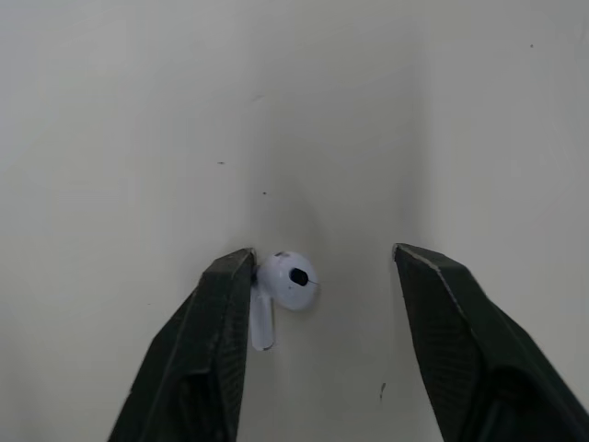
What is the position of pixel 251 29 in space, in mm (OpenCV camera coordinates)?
(-12, -51, 95)

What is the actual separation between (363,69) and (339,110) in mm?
13

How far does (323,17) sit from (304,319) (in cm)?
8.4

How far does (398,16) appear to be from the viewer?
3.85 inches

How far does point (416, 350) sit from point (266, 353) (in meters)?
0.042

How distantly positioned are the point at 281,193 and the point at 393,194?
0.033 m

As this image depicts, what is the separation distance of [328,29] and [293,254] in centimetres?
6.3

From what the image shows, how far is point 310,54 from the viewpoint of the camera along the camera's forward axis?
9.8 centimetres

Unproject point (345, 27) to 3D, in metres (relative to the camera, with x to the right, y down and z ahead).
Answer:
(0.013, -0.053, 0.097)

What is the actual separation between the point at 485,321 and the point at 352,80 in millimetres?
70

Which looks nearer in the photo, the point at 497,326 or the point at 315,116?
the point at 497,326

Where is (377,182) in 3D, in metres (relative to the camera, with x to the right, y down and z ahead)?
(0.024, -0.012, 0.105)

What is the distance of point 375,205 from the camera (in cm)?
10.5

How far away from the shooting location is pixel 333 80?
0.327 ft

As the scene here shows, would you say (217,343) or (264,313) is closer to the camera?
(217,343)

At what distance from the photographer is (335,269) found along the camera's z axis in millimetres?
105

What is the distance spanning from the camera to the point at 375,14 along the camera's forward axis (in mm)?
97

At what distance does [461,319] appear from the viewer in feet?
0.212

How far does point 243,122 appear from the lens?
98 millimetres

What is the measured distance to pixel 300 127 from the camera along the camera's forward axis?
10.0cm

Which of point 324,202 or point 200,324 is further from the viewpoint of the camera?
point 324,202
